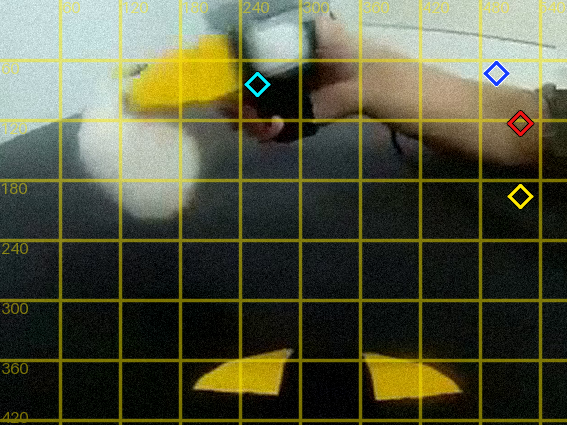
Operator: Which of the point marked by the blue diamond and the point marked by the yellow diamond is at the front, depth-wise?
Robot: the point marked by the yellow diamond
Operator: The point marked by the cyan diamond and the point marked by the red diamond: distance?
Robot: about 200 millimeters
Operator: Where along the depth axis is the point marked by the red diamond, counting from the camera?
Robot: about 251 millimeters
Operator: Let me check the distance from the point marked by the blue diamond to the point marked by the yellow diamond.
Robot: about 551 millimeters
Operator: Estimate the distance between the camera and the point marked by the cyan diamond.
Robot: about 226 millimeters
